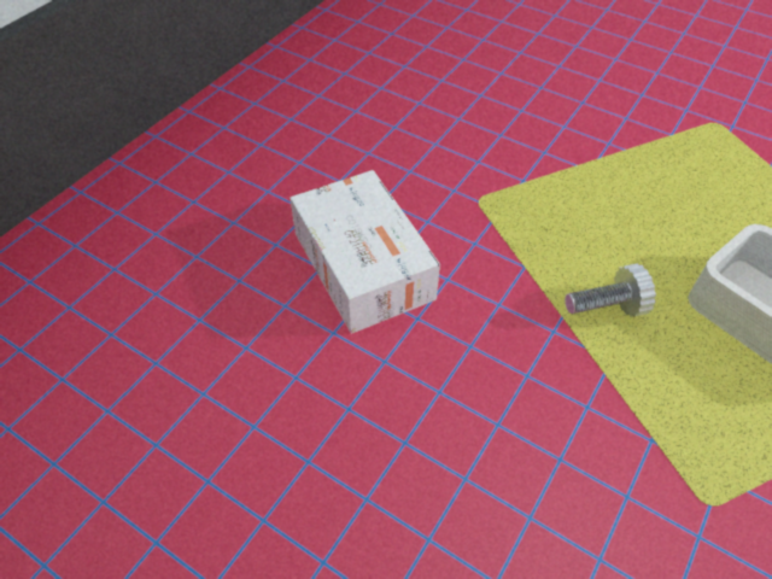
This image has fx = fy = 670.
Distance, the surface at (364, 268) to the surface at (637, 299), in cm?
24.9 cm
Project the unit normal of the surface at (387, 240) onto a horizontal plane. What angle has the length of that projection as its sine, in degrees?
0 degrees
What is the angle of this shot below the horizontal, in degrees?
52 degrees
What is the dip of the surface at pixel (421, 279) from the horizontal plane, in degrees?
90 degrees
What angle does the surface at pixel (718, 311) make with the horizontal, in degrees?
90 degrees
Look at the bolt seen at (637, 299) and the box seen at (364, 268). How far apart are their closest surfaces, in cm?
11.8 cm
